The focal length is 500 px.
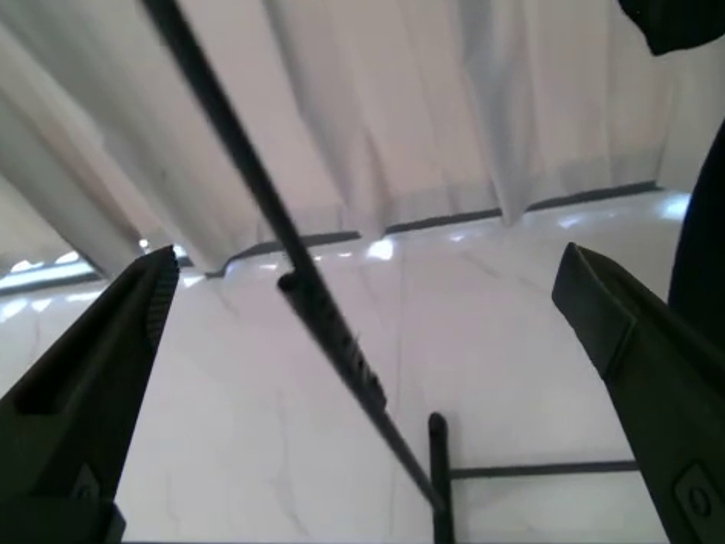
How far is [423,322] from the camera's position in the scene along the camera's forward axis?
1307 millimetres

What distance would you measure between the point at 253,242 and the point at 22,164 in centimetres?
70.8

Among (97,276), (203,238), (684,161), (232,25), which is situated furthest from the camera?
(97,276)

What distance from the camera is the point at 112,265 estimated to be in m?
1.622

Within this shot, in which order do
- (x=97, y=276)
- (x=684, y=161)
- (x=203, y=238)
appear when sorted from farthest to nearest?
1. (x=97, y=276)
2. (x=203, y=238)
3. (x=684, y=161)

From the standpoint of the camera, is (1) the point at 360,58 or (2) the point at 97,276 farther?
(2) the point at 97,276

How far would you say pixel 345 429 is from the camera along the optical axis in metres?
1.168

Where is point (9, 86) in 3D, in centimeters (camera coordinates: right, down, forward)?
(-92.1, -48.6, 122.7)

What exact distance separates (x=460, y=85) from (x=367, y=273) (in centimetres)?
57.0

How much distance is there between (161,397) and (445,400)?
2.617 ft

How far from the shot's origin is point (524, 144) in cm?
128.7

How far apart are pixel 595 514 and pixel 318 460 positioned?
568 mm

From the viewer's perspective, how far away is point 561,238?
1345mm

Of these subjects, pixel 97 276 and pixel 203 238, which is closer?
pixel 203 238

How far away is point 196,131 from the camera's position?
1.309 m

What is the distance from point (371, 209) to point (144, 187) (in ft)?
2.102

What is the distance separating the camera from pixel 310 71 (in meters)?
1.167

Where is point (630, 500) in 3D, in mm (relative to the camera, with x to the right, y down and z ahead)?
(485, 415, 922)

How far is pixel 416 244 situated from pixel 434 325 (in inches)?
11.66

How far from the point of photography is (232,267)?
1.633 metres

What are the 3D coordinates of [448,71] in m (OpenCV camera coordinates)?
(0.197, -0.464, 1.163)

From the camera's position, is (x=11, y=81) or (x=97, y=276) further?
(x=97, y=276)

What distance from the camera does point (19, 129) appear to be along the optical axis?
52.00 inches
